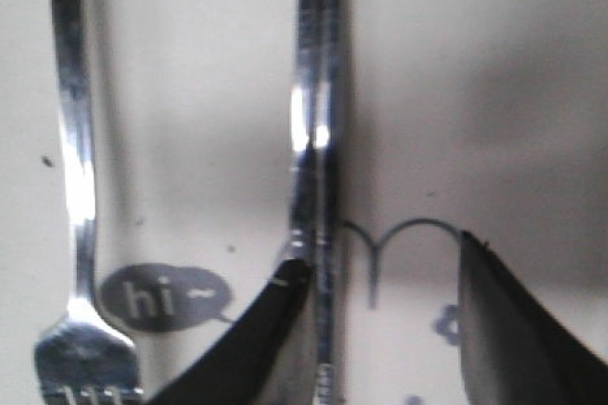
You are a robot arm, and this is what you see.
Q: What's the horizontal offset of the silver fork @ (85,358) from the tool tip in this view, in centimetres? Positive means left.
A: +7.0
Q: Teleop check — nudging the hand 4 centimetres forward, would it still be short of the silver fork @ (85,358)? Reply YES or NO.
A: NO
